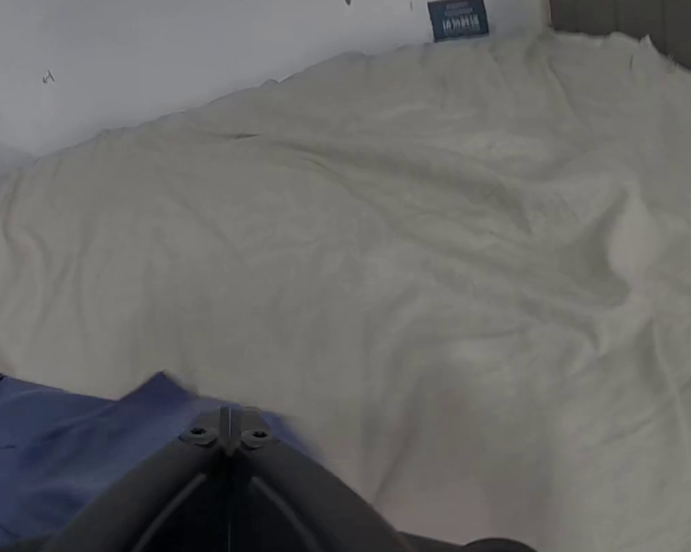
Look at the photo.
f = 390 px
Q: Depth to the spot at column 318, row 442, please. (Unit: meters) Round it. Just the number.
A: 0.24
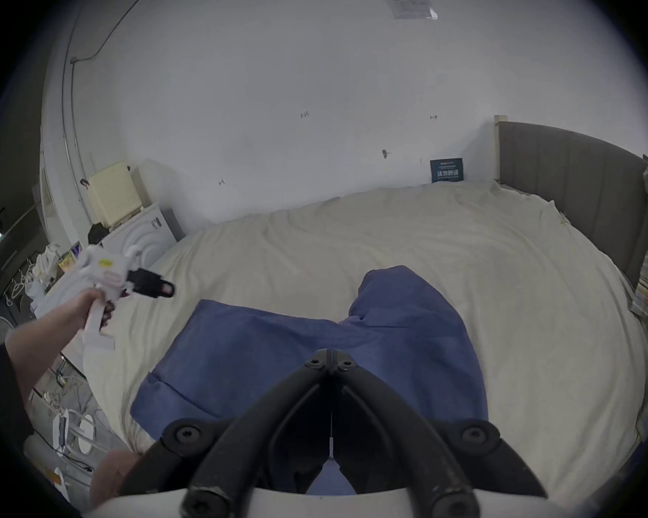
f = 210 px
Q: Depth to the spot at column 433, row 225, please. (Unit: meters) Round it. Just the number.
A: 0.53
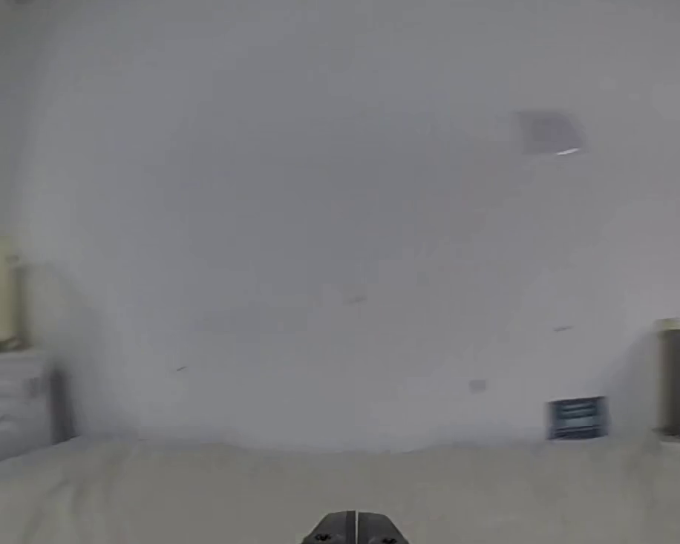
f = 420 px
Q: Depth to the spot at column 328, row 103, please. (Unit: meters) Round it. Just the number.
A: 1.40
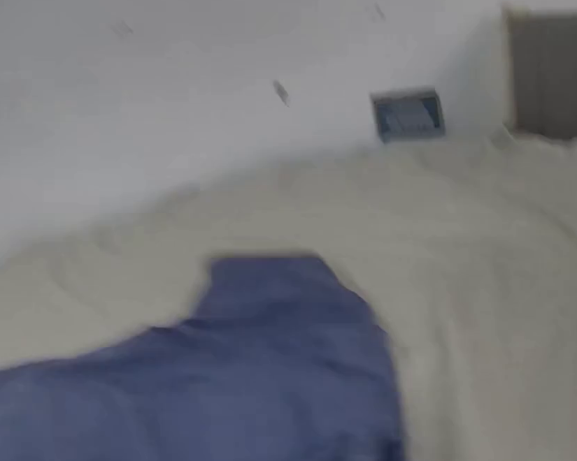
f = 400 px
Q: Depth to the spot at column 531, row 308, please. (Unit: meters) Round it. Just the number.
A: 0.31
